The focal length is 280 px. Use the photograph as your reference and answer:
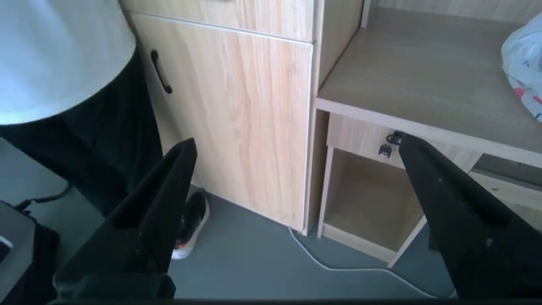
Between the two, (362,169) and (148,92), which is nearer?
(148,92)

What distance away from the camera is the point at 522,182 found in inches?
19.33

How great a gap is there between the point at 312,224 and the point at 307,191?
0.25 metres

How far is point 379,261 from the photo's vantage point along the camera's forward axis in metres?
0.93

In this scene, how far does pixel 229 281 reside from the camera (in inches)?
36.39

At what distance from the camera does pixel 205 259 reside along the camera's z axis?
0.98 meters

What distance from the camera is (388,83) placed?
54.3 centimetres

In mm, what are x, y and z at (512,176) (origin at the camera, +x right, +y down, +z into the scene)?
(434, 31, 496)

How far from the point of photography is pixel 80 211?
1110 mm

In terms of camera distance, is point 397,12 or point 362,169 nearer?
point 397,12

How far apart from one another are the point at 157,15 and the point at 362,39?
1.477 ft

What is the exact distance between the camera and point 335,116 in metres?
0.55

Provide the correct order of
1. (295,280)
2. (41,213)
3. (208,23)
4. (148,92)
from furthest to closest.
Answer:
(41,213) > (295,280) > (148,92) > (208,23)

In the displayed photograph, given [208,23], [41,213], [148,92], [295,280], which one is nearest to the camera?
[208,23]

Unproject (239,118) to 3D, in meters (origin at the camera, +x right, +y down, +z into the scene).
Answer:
(-0.074, -0.095, 0.653)

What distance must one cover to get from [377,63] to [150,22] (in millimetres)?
480

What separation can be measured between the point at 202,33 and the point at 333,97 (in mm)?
278

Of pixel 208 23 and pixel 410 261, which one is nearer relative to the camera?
pixel 208 23

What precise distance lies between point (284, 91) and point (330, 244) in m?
0.63

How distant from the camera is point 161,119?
0.81 m

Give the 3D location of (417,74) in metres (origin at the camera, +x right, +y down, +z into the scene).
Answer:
(0.293, -0.170, 0.555)

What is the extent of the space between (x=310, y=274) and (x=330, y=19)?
765 mm

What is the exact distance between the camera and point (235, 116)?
2.149 ft
